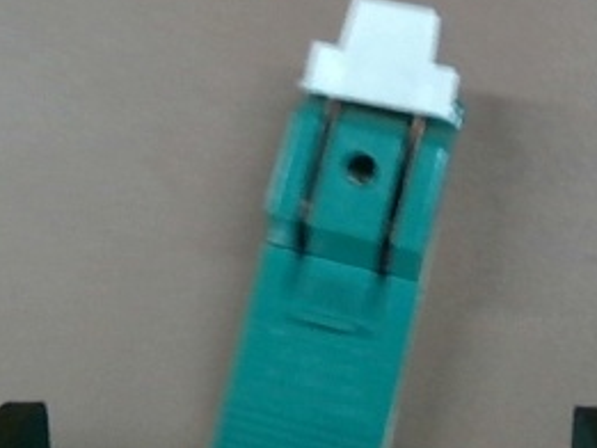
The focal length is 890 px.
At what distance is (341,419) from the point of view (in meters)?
0.233

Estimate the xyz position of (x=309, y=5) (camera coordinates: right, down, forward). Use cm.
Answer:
(0.4, -6.9, 27.5)

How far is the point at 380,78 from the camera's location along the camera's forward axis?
0.220m

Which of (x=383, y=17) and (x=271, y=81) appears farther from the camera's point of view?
(x=271, y=81)

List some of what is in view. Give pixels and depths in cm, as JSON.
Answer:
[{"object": "switch", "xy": [339, 296], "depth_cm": 23.2}]

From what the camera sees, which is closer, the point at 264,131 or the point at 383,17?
the point at 383,17

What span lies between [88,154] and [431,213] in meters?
0.116

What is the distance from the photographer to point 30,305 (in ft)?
0.905

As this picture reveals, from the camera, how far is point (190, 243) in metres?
0.272

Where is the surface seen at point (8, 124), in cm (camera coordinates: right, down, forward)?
(-9.0, -3.2, 28.3)

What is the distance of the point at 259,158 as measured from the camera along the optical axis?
0.272m

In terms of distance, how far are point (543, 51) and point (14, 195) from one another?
6.64 inches

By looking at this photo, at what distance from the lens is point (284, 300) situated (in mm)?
237

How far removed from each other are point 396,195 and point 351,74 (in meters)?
0.033

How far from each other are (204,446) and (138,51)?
0.398ft

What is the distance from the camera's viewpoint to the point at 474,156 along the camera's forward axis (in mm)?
264

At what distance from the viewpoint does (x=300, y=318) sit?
0.772ft
